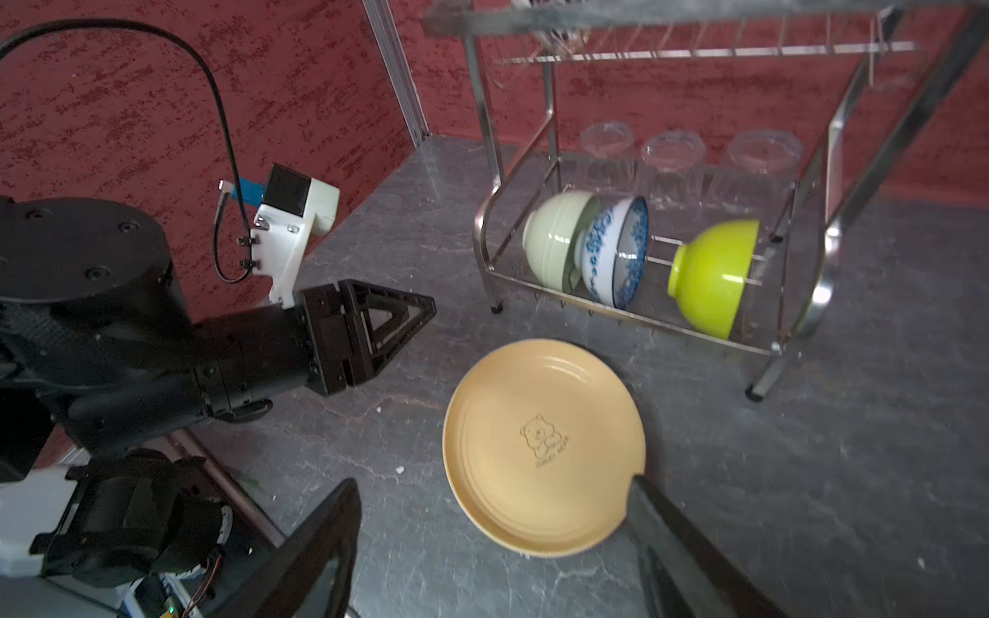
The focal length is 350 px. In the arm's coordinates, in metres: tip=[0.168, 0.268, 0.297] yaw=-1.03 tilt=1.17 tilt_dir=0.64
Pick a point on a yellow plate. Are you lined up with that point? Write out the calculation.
Yellow plate: pixel (544, 439)
Where the gripper would land, going straight down: (561, 575)
Error right in the image ≈ -0.002 m
Error up in the image ≈ 0.110 m
Image right, in the arm's axes = (cos(yaw), sin(yaw)) = (cos(-1.03), sin(-1.03)) = (0.515, -0.857)
Image up, in the arm's axes = (-sin(yaw), cos(yaw)) = (0.857, 0.515)
Move = error right × image right + error up × image up = -0.002 × (0.515, -0.857) + 0.110 × (0.857, 0.515) = (0.093, 0.058) m
Target = tip + move = (0.168, 0.268) + (0.093, 0.058) = (0.261, 0.326) m
Length of the move = √(0.093² + 0.058²) = 0.110 m
Lined up (within 0.02 m)? 0.110 ≥ 0.02, so no
